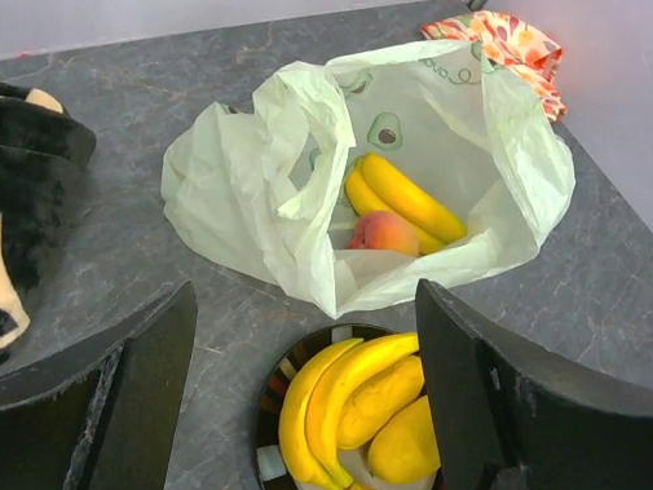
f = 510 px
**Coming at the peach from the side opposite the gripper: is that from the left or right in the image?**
Right

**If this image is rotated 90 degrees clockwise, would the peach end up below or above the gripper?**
Below

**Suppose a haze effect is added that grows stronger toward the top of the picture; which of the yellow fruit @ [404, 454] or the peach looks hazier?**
The peach

